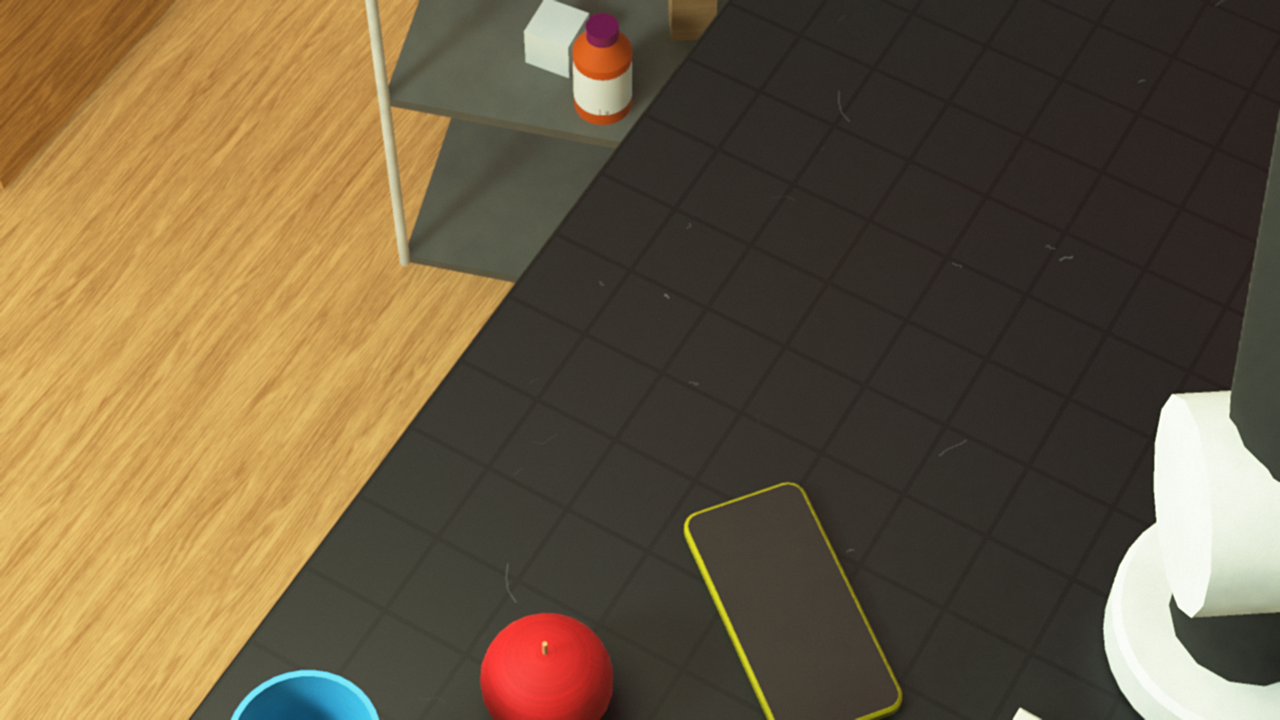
| the surface at (581, 384) depth beyond the surface at (1192, 577) | 0.24 m. |
| farther from camera (the surface at (1206, 683) vs the surface at (225, 647)) | The surface at (225, 647). |
| the phone at (791, 609) observed depth | 1.37 m. |
| the surface at (535, 624) distance to camera | 1.31 m. |
| distance the surface at (581, 384) to the phone at (791, 609) | 0.19 m. |
| lens-to-surface at (1044, 367) distance | 1.47 m. |
